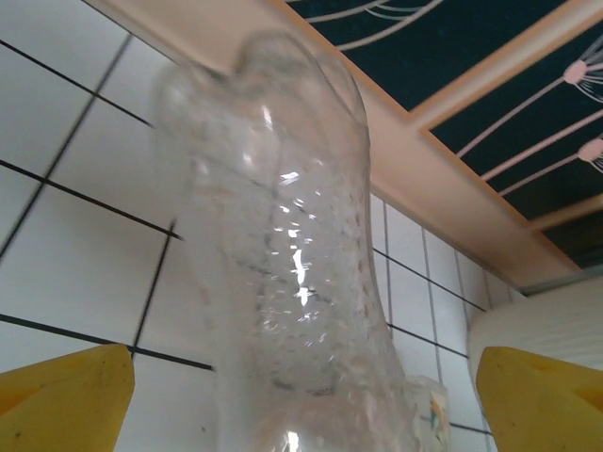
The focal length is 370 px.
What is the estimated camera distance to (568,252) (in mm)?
738

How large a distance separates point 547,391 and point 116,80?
0.394 m

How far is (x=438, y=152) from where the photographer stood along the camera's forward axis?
54.4cm

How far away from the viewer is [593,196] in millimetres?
596

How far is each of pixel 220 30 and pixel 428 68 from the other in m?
0.242

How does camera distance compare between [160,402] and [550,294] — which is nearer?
[160,402]

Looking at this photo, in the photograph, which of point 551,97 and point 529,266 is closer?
point 551,97

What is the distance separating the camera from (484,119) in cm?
48.9

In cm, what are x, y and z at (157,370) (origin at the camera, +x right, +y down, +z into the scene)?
(-10.5, 10.6, 27.5)

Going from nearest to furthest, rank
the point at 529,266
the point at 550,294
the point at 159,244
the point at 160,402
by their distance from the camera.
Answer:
the point at 160,402
the point at 159,244
the point at 550,294
the point at 529,266

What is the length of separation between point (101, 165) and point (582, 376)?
1.090 ft

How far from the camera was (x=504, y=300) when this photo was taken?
737 millimetres

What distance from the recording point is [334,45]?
0.421 meters

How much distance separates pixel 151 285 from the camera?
0.971ft

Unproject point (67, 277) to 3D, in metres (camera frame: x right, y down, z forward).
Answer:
(-0.163, 0.035, 0.260)

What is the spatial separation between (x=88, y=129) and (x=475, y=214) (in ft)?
1.980

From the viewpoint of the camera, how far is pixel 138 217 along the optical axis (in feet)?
1.023
